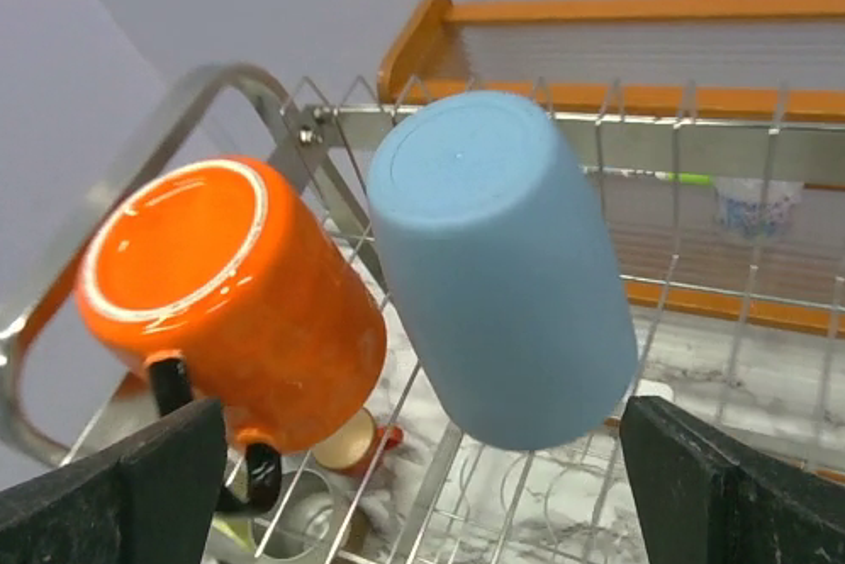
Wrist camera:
Depth estimate for the light blue cup, please. Answer in cm. Round it.
17

Is the breadth of the light blue cup smaller than 11cm?
yes

How far away from the viewer does the bright orange mug sit in cm? Round it.
21

